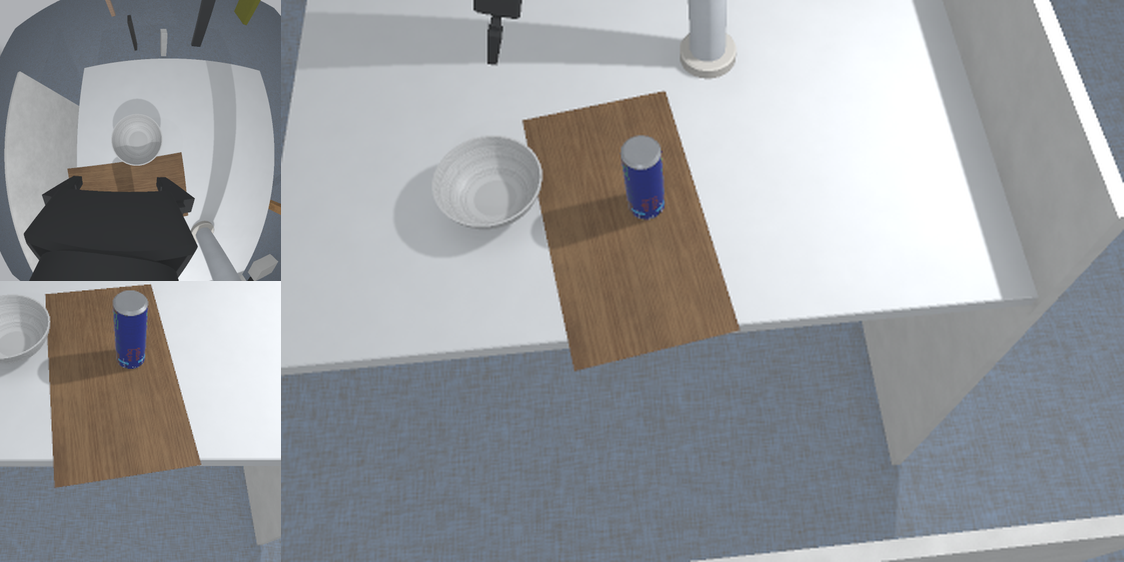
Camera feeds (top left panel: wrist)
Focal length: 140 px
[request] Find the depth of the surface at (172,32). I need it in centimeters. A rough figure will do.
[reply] 145
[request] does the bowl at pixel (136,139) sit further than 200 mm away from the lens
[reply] yes
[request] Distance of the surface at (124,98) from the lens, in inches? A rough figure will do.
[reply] 18
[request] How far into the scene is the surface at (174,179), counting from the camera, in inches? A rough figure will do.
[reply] 17
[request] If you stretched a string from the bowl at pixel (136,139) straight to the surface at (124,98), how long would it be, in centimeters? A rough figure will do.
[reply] 15
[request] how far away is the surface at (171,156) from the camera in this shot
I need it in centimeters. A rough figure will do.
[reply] 43
